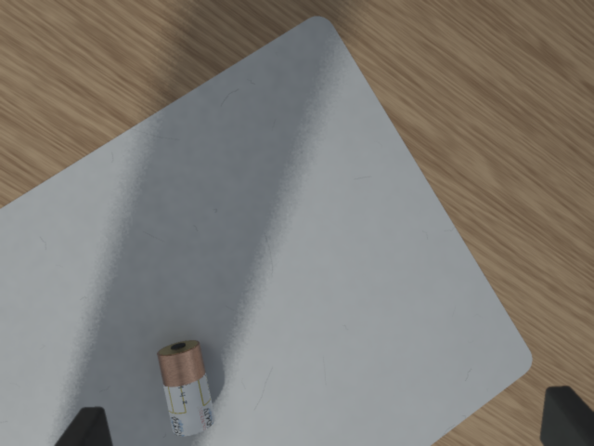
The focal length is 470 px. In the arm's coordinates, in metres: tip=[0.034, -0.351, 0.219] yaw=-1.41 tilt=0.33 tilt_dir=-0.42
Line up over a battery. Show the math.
Battery: at (186, 387)
Going straight down, the gripper lands at: (262, 289)
Gap right in the picture ≈ -0.051 m
Gap up in the picture ≈ -0.050 m
Picture right, in the arm's axes = (cos(yaw), sin(yaw)) = (cos(-1.41), sin(-1.41)) = (0.160, -0.987)
Picture up, in the arm's axes = (-sin(yaw), cos(yaw)) = (0.987, 0.160)
Move = gap right · picture right + gap up · picture up = -0.051 · (0.160, -0.987) + (-0.050) · (0.987, 0.160) = (-0.058, 0.042) m
Goal = tip + move = (0.034, -0.351) + (-0.058, 0.042) = (-0.024, -0.309) m
Distance to move = √((-0.058)² + 0.042²) = 0.072 m
Lined up before the move (within 0.02 m)? 0.072 ≥ 0.02, so no
